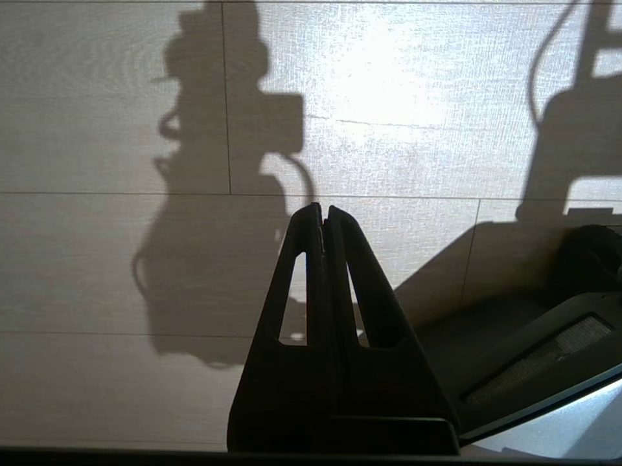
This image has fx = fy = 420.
For this image, determine the depth of the spot at pixel (x=402, y=62). Use centimeters. Digits only.
=> 44.2
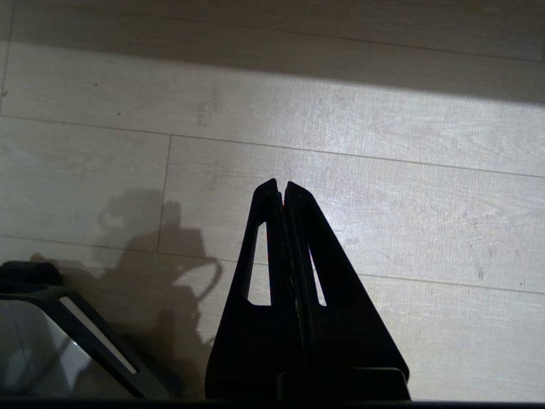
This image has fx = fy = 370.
For this image, determine the depth of the spot at pixel (x=538, y=174). Use centimeters. Digits only.
=> 65.6
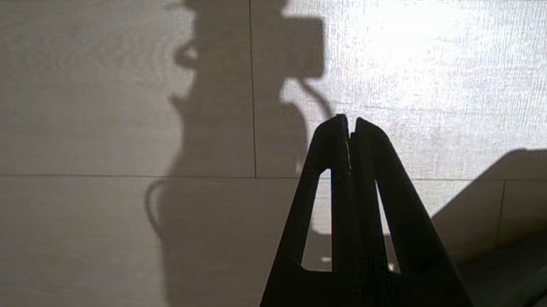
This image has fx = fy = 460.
For this image, determine the depth of the spot at pixel (x=83, y=125). Use centimeters. Digits only.
=> 54.8
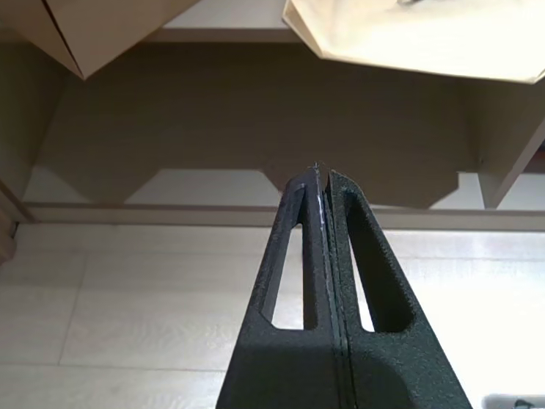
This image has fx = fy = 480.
For this image, determine the depth of the spot at pixel (x=70, y=209). Use centimeters. Digits only.
=> 83.7
